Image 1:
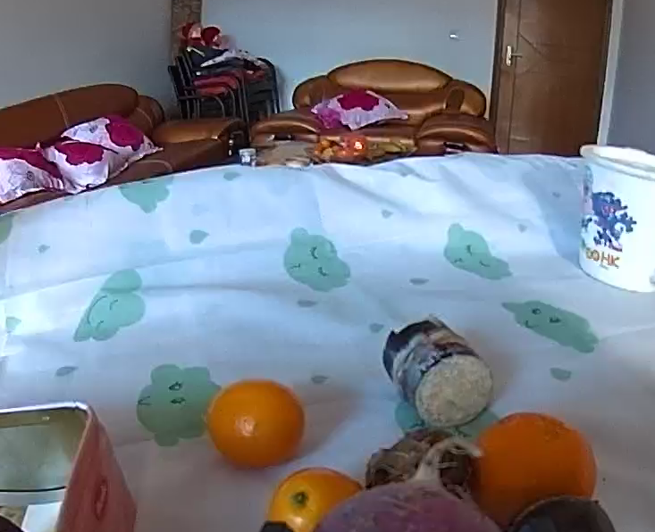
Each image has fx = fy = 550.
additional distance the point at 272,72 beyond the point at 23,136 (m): 1.6
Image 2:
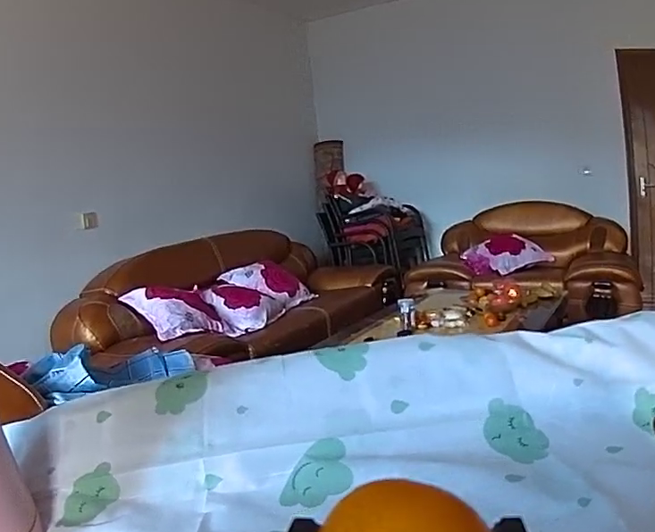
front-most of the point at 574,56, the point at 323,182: point at 574,56
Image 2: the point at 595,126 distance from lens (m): 3.8
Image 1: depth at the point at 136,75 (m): 3.8
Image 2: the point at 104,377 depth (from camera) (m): 1.4
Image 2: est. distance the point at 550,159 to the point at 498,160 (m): 0.4
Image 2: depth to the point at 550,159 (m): 4.0
